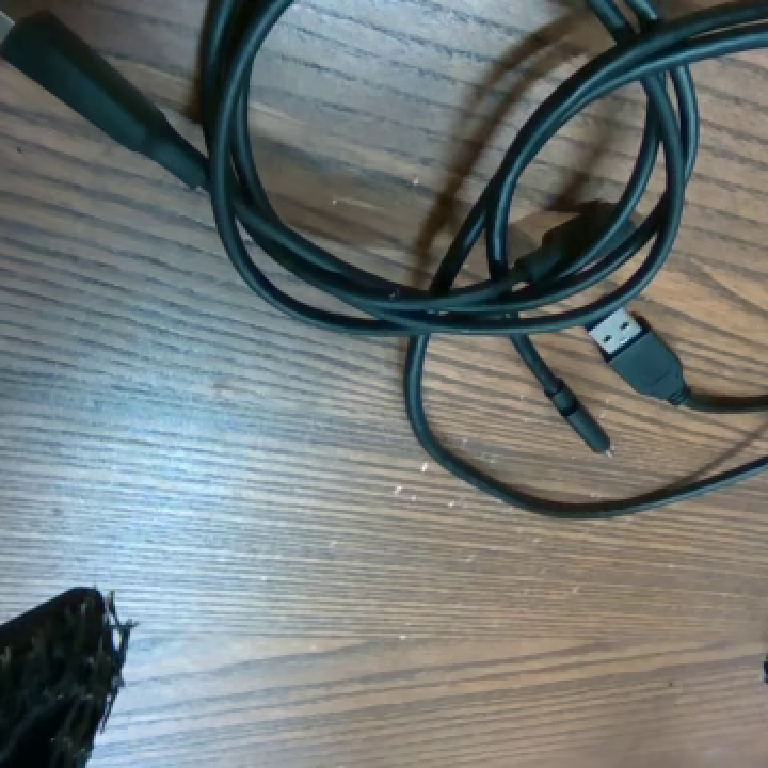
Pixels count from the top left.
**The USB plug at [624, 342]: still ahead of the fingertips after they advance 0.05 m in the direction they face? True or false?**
true

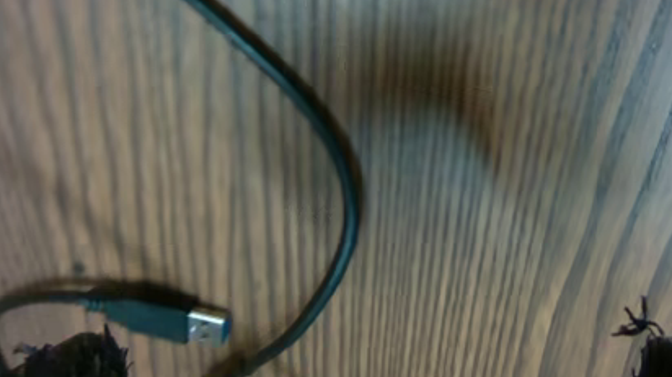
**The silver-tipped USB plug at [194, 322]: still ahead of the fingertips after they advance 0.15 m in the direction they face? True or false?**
false

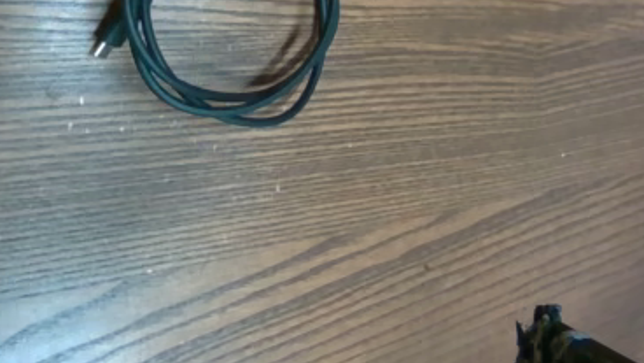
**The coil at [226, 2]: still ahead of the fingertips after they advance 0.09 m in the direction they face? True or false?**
true

